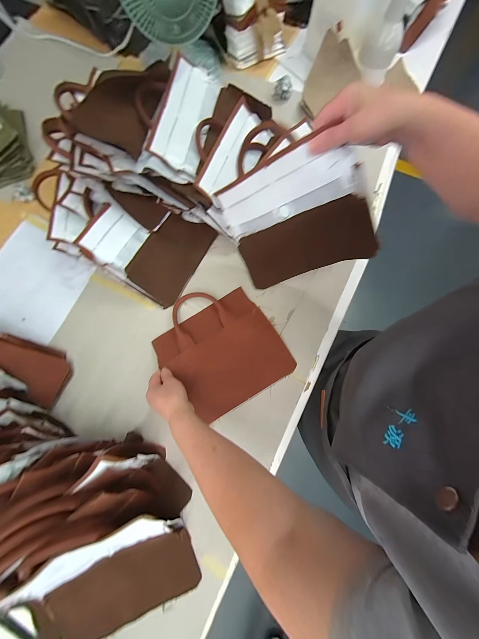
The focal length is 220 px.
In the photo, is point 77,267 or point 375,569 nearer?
point 375,569

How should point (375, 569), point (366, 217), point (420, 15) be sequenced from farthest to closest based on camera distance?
point (420, 15) > point (366, 217) > point (375, 569)

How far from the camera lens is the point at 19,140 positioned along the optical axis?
53.3 cm

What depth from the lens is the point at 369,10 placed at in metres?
0.522

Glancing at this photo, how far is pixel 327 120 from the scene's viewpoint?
0.301 metres

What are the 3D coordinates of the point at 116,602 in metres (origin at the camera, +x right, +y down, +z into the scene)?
(-0.215, 0.496, 0.381)

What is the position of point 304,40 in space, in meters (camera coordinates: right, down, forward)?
(0.198, -0.849, 0.661)

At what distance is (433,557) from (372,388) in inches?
5.22

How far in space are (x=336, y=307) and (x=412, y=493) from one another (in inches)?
15.02

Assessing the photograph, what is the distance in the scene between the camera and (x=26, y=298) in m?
0.511

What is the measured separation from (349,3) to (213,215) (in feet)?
2.094

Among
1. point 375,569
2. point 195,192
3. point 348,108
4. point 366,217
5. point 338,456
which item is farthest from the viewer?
point 195,192

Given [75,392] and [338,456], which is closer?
[338,456]

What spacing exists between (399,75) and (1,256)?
117.8cm

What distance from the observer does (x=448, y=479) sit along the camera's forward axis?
0.449 ft

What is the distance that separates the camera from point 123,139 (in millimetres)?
436

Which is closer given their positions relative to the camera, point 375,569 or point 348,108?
point 375,569

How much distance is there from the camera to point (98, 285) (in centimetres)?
50.3

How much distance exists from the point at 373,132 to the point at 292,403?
45.6cm

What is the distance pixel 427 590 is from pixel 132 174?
1.962ft

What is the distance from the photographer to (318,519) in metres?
0.207

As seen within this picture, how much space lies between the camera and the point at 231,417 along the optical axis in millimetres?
451

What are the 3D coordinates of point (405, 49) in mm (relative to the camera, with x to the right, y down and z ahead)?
(504, -822, 662)
